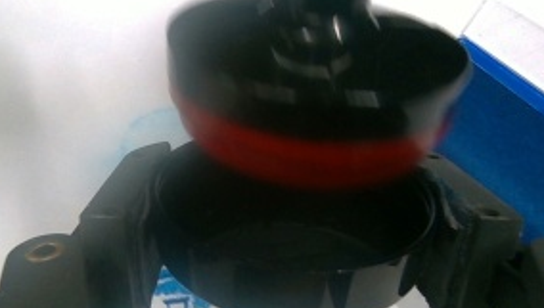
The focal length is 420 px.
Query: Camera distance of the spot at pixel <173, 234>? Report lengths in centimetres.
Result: About 7.5 centimetres
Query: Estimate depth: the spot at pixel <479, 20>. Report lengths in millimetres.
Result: About 278 millimetres
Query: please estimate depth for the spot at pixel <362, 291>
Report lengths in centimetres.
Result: About 7.0 centimetres
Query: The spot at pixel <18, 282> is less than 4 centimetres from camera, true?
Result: No
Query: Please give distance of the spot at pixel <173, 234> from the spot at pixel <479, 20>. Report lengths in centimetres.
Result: About 27.3 centimetres
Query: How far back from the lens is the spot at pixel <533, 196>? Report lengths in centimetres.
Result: About 17.1 centimetres
